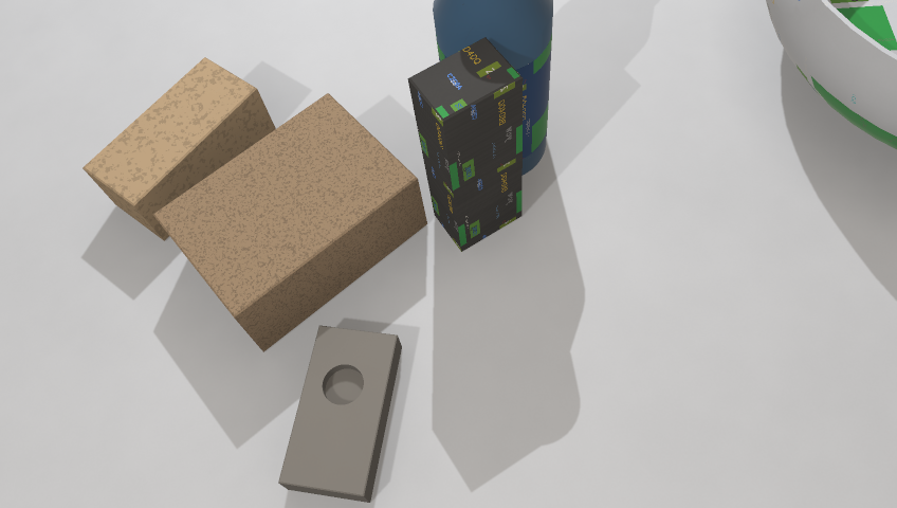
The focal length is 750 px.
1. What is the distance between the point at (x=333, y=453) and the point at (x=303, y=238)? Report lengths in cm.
9 centimeters
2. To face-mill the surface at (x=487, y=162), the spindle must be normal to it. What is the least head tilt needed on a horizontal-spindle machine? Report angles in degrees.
0°
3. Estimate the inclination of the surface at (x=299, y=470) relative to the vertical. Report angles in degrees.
90°
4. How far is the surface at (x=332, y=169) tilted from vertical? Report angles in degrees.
90°
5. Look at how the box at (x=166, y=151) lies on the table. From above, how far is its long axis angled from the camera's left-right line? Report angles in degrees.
53°
